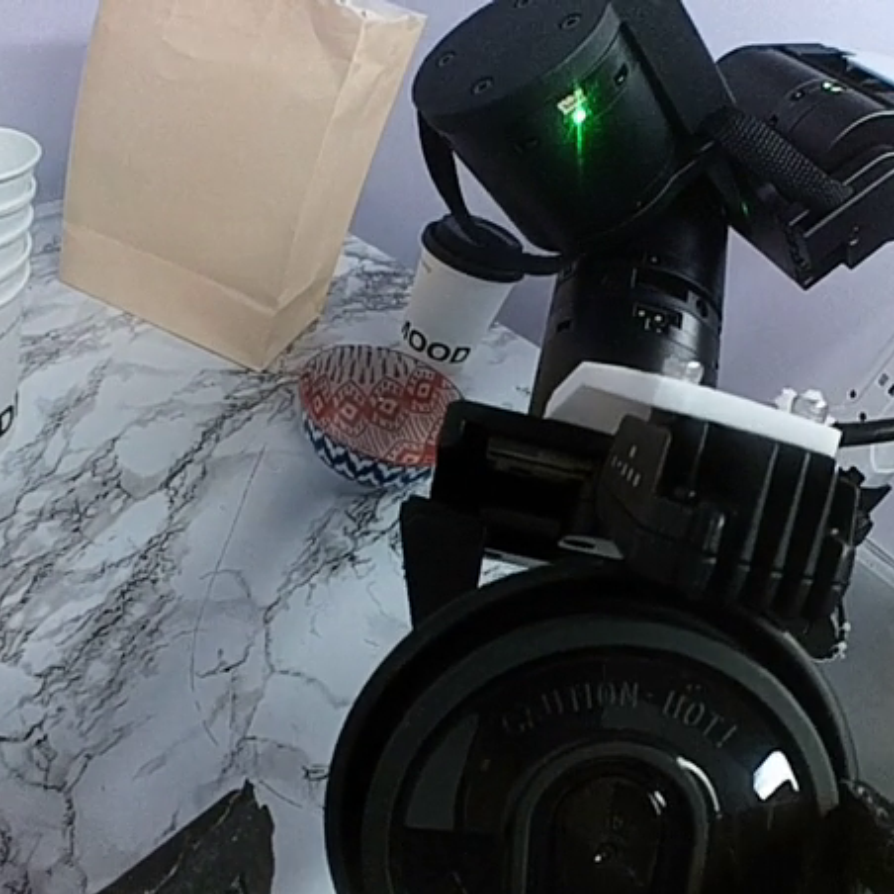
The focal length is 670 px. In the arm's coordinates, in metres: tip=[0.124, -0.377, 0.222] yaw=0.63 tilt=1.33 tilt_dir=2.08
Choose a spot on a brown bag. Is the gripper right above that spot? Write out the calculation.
Brown bag: pixel (234, 117)
Spot straight below the gripper: (549, 835)
Gap right in the picture: about -0.204 m
Gap up in the picture: about 0.381 m
Picture right, in the arm's axes = (cos(yaw), sin(yaw)) = (cos(0.63), sin(0.63)) = (0.808, 0.589)
Picture up, in the arm's axes = (-sin(yaw), cos(yaw)) = (-0.589, 0.808)
Move = gap right * picture right + gap up * picture up = -0.204 * (0.808, 0.589) + 0.381 * (-0.589, 0.808) = (-0.389, 0.188) m
Goal = tip + move = (0.124, -0.377) + (-0.389, 0.188) = (-0.265, -0.189) m
Length of the move = sqrt((-0.389)^2 + 0.188^2) = 0.432 m
Lined up (within 0.02 m)? 0.432 >= 0.02, so no
